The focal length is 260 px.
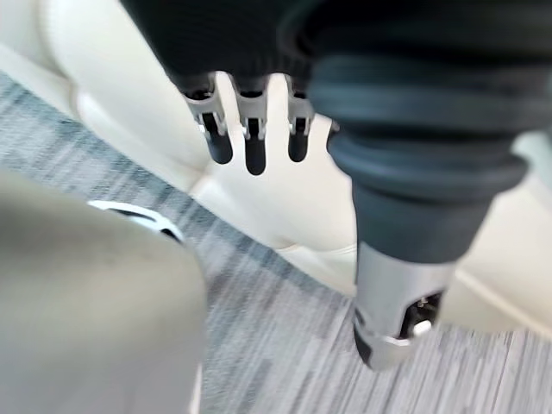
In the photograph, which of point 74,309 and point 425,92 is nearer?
point 425,92

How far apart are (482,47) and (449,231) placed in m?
0.034

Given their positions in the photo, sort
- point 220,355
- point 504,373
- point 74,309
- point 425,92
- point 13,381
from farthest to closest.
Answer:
point 504,373 > point 220,355 > point 74,309 > point 13,381 > point 425,92

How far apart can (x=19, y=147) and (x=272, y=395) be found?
0.737 meters

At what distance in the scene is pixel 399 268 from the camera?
0.063 metres

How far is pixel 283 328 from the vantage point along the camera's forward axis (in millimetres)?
658

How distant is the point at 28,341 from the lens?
0.112m

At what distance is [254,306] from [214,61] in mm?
626

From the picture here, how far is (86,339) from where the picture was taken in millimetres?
130

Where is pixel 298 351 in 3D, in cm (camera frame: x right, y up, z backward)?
(3.6, -35.7, -67.1)

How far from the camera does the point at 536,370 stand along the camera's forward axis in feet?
3.521

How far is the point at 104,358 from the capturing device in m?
0.136

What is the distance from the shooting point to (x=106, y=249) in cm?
15.5

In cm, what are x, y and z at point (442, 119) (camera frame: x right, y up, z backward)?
(2.7, 1.6, -4.6)

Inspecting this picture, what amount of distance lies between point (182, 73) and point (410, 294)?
0.086m

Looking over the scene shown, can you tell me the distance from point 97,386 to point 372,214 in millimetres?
164

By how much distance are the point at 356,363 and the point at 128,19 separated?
866mm

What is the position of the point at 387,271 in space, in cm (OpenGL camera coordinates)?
(2.6, -1.5, -6.5)

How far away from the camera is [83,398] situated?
0.416 ft

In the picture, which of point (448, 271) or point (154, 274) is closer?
point (448, 271)

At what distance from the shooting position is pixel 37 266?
0.125 m

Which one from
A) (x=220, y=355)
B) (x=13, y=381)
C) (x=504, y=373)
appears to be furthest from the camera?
(x=504, y=373)

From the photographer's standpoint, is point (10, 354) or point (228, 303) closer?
point (10, 354)
